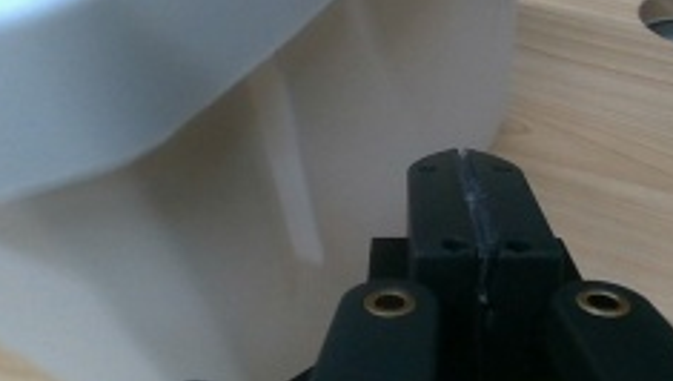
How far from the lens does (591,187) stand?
205 millimetres

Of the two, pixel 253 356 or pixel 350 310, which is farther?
pixel 253 356

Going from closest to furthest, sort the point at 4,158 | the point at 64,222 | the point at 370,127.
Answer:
the point at 4,158 < the point at 64,222 < the point at 370,127

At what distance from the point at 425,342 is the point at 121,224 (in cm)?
4.0

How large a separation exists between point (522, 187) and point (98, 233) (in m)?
0.06

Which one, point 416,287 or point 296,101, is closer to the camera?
point 416,287

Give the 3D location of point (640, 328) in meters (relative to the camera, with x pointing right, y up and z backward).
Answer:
(0.033, -0.015, -0.065)

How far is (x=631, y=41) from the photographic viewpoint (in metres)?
0.26

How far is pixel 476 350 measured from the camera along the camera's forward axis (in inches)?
3.12

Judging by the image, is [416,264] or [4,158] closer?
[4,158]

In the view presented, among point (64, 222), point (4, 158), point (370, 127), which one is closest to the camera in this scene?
point (4, 158)

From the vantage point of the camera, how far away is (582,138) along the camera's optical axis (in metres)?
0.22

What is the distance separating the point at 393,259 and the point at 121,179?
3.9 cm

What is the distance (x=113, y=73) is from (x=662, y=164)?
20.1cm

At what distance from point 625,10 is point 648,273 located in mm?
150

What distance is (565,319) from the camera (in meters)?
0.07

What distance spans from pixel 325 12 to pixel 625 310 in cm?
5.9

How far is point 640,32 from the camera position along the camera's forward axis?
26.1 cm

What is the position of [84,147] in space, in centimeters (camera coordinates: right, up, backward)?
(-2.3, 0.4, -5.9)

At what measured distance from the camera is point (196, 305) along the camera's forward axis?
0.316 feet

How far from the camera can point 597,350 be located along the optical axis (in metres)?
0.06

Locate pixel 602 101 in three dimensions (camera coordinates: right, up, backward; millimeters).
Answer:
(104, 35, -234)

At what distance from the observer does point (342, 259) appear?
10.8 centimetres
